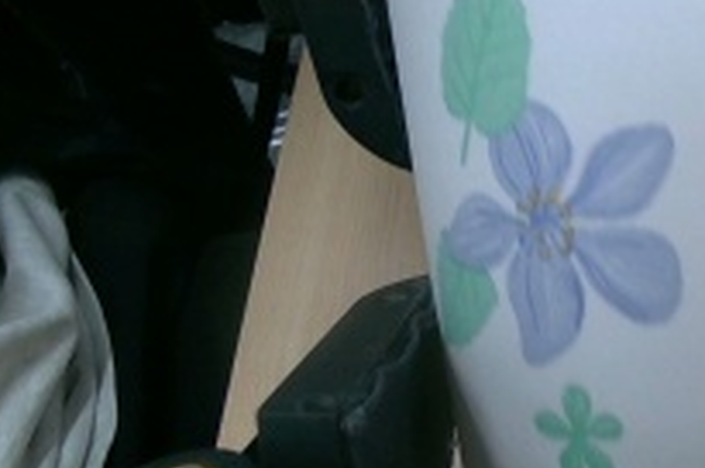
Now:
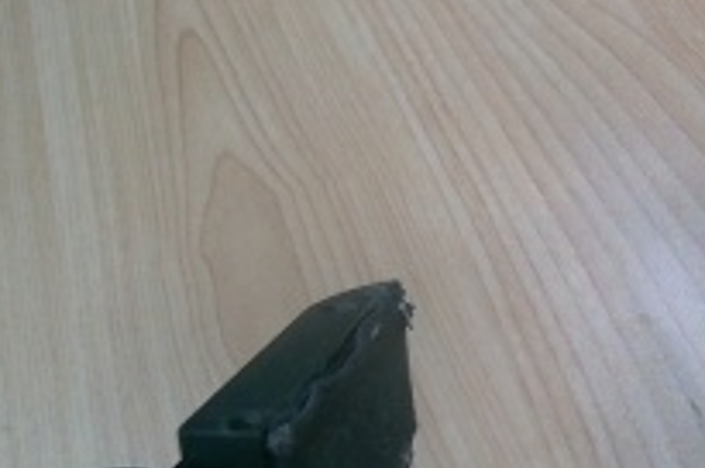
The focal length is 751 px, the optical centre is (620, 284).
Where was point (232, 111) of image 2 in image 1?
hidden
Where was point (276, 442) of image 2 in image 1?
on the gripper
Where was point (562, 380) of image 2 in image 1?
out of view
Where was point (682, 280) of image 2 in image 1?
out of view
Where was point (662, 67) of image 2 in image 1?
out of view
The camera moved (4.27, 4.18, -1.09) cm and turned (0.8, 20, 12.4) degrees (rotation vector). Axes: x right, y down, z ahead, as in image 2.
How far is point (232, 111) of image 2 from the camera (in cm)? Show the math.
Same point in image 1: hidden, so can't triangulate
Depth by eye ~ 22.1 cm
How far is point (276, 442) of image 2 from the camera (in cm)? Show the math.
Same point in image 1: it moves with the camera, so can't triangulate
Depth by eye ~ 6.4 cm
